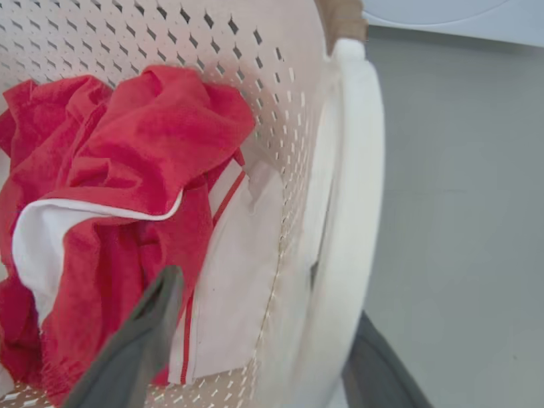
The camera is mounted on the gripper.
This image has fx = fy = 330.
1. Is the point at (141, 240) or is the point at (518, 270) the farther one from the camera?
The point at (518, 270)
2. Is the point at (476, 217) less than 10 centimetres from the camera?
No
3. The point at (239, 344) from the point at (269, 221), distance? Don't use digits.
Seven centimetres
4. Find out if the point at (239, 344) is farther than 30 centimetres from the camera
No
5. please estimate depth for the point at (269, 221)
Don't use digits.
Nineteen centimetres
6. How much distance lies between the point at (476, 217) and the point at (459, 380), point to point? Don't use digits.
Ten centimetres
7. From where this photo was taken, how far away is the point at (211, 347)? Don't use digits.
Nineteen centimetres
8. Distance of the point at (141, 240) relative to the point at (518, 270)? Don't use digits.
Twenty-one centimetres
